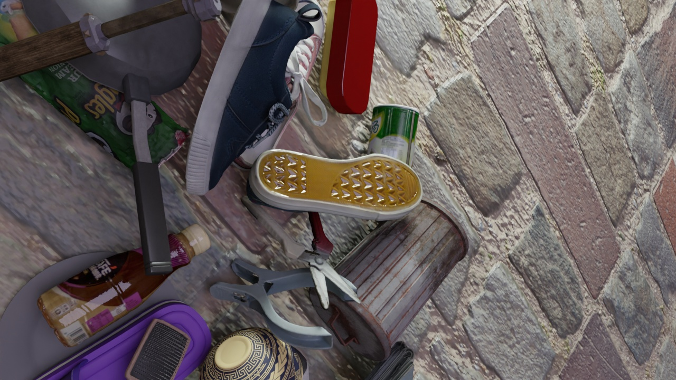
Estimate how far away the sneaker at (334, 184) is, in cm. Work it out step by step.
Edges: (247, 181), (422, 191)
Actual span parallel to the image plane ≈ 21.8 cm
Span in the image = √((422 − 247)² + (191 − 181)²) = 175 px
Focal length ≈ 480 px
Distance from the camera = focal length × actual span / span in the image = 480 × 21.8 / 175 = 59.8 cm
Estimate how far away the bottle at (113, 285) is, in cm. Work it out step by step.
Edges: (48, 325), (207, 235)
Actual span parallel to the image plane ≈ 18.6 cm
Span in the image = √((207 − 48)² + (325 − 235)²) = 183 px
Distance from the camera = focal length × actual span / span in the image = 480 × 18.6 / 183 = 48.8 cm
